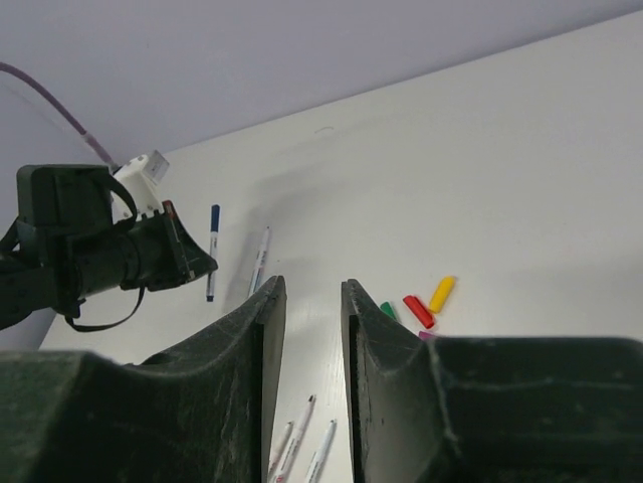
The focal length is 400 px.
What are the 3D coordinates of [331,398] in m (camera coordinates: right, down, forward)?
(0.002, 0.167, 0.412)

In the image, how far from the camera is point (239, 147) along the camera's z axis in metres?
0.75

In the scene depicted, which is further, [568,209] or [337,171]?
[337,171]

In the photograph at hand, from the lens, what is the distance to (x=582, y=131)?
0.46 metres

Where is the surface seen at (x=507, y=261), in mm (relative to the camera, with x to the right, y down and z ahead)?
(187, 23, 413)

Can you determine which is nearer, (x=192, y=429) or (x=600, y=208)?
(x=192, y=429)

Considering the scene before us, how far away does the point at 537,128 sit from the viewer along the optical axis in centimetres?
48.8

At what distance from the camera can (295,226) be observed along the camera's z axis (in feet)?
1.88

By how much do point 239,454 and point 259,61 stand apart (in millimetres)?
680

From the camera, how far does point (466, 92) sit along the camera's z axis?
575 millimetres

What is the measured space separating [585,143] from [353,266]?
0.30 metres

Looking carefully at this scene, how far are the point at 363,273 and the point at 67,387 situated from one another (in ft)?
1.49

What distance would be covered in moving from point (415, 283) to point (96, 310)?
1.793 ft

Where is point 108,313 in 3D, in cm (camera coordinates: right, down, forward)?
(-36.6, 12.4, 64.9)

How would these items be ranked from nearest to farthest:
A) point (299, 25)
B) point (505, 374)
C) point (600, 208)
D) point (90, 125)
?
point (505, 374) < point (600, 208) < point (299, 25) < point (90, 125)

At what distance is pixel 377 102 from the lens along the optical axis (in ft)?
2.13

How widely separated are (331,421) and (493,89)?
0.48 metres

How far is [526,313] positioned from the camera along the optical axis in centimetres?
37.6

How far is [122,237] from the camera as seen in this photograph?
401 mm

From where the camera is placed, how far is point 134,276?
411 mm

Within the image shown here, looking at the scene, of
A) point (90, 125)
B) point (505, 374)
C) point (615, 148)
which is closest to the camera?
point (505, 374)

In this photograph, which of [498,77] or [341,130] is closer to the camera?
[498,77]

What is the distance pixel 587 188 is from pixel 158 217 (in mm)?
470
